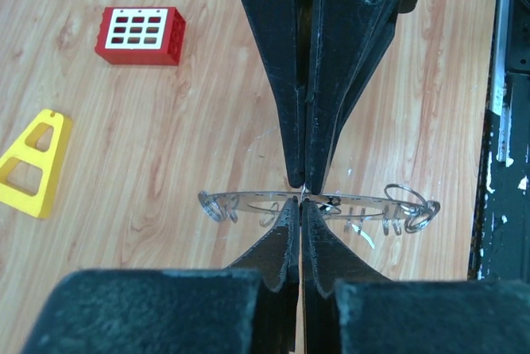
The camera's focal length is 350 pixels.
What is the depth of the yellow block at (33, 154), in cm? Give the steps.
Physical span ~ 12.4 cm
Opposite edges: (11, 205), (53, 111)
Apparent span = sqrt((53 - 11)**2 + (205 - 111)**2) = 103 px
Depth = focal length * physical span / apparent span = 350 * 12.4 / 103 = 42.1 cm
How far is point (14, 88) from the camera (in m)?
0.46
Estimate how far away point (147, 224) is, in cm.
40.1
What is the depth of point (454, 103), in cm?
39.2
